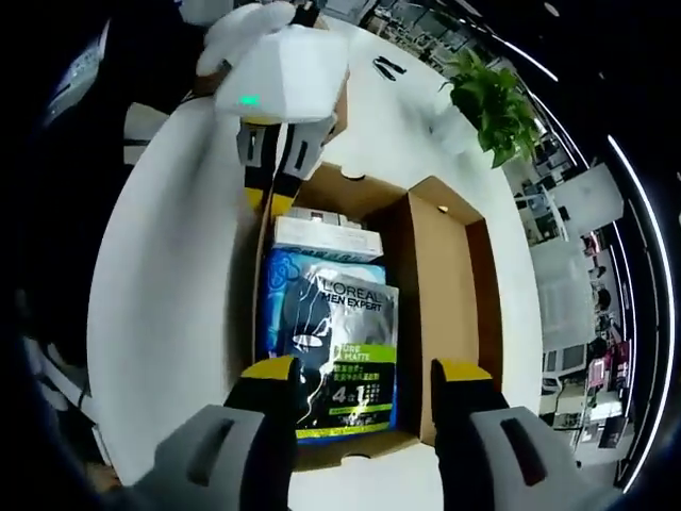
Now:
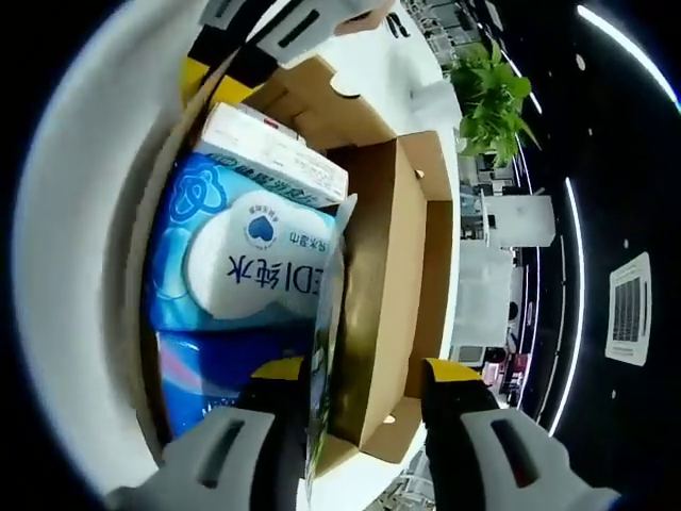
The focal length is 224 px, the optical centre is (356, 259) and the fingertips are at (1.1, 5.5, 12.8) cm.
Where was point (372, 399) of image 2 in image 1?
[425, 399]
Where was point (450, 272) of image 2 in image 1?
[498, 283]
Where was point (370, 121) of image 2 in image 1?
[382, 189]
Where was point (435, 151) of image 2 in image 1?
[444, 189]
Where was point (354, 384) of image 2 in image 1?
[412, 388]
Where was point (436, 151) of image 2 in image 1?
[445, 189]
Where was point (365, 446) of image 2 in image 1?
[426, 438]
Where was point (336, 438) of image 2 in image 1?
[401, 431]
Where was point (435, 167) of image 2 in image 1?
[452, 200]
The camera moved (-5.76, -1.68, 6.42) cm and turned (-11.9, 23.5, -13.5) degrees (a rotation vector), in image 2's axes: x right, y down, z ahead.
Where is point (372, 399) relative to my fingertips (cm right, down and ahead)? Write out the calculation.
Same point in image 1: (425, 399)
Lens distortion: too large to triangulate
Depth: about 17.3 cm
Right of the camera: about 1.5 cm
Down from the camera: about 12.7 cm
Offset = (right, down, depth) - fingertips = (1.5, 12.7, 17.3) - (1.1, 5.5, 12.8) = (0.4, 7.2, 4.5) cm
Would the fingertips close on that exact spot? no
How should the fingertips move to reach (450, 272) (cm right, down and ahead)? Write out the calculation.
Same point in image 1: (498, 283)
Lens distortion: too large to triangulate
Depth: about 30.1 cm
Right of the camera: about 13.5 cm
Down from the camera: about 1.8 cm
Offset = (right, down, depth) - fingertips = (13.5, 1.8, 30.1) - (1.1, 5.5, 12.8) = (12.4, -3.7, 17.3) cm
Would the fingertips close on that exact spot? no
